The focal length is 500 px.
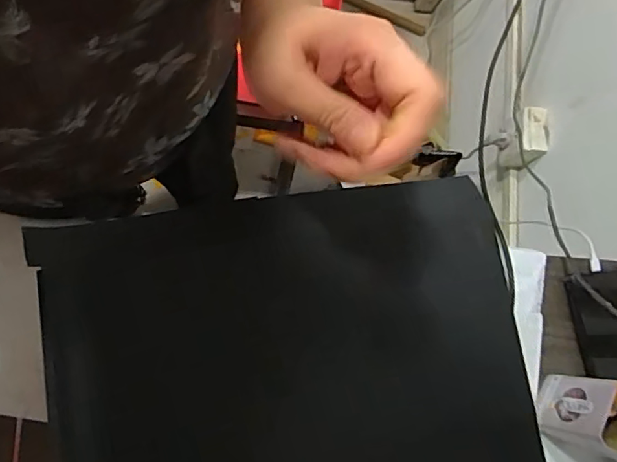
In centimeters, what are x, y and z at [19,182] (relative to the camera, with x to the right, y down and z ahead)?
(-22.8, -3.8, 36.3)

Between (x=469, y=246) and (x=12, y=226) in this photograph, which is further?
(x=12, y=226)

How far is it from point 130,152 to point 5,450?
41.7 cm

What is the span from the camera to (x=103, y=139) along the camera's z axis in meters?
0.348

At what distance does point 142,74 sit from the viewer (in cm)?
31.4

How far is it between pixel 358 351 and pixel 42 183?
0.277 metres

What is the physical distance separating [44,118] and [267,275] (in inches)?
6.48

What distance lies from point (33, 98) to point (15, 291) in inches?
16.44

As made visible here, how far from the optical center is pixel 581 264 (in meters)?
0.729

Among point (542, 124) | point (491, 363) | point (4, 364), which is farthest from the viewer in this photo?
point (542, 124)

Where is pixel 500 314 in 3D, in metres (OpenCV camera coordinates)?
(0.111, 0.051, 0.329)

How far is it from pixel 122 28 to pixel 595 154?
0.837m

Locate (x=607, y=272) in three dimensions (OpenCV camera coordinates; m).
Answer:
(0.365, 0.055, 0.718)

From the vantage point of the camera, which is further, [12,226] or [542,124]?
[542,124]

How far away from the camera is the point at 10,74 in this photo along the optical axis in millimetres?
227

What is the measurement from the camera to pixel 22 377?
54.7 centimetres

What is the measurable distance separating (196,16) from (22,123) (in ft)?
0.388

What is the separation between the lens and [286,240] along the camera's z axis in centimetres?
32.4

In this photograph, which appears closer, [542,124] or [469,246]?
[469,246]

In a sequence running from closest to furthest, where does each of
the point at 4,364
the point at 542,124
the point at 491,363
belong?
the point at 491,363 < the point at 4,364 < the point at 542,124

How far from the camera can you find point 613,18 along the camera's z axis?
91.0 centimetres

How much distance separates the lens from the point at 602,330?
69.5 centimetres

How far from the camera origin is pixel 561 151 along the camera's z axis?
97.5 cm
